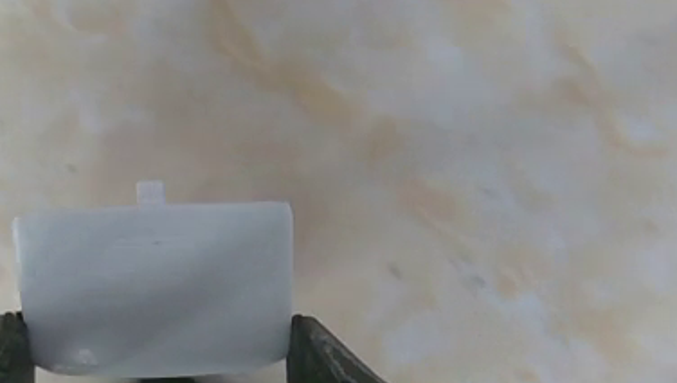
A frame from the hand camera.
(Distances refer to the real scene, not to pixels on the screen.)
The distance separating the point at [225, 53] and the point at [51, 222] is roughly 5.0 centimeters.
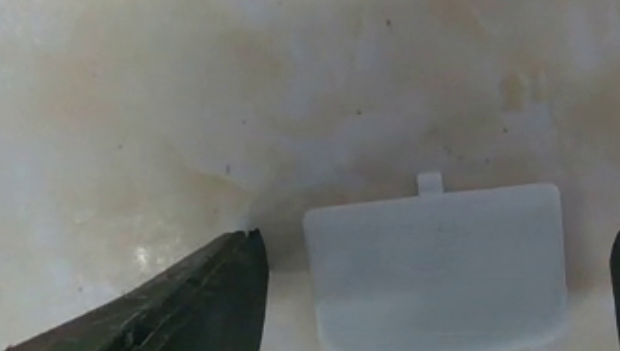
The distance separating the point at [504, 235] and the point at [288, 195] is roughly 4.2 centimeters.
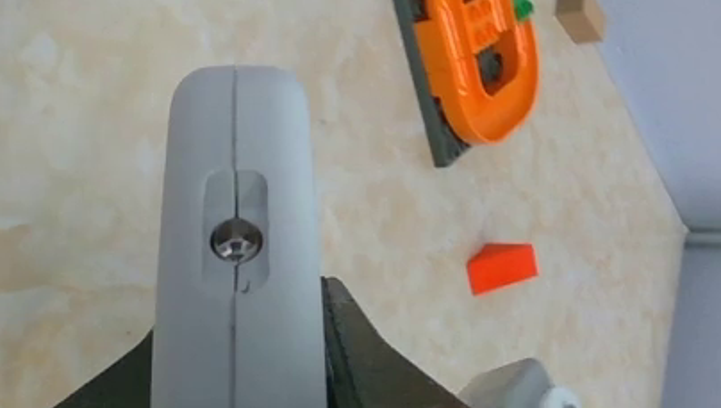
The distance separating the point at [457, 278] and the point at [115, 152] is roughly 29.4 centimeters.
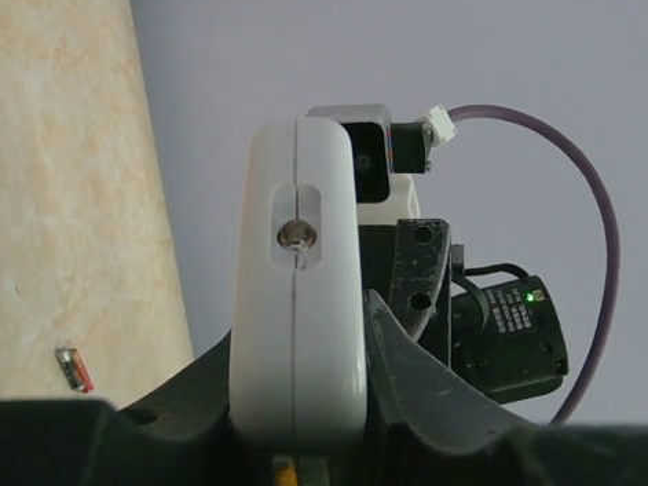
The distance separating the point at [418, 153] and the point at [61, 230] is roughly 39.4 centimeters.
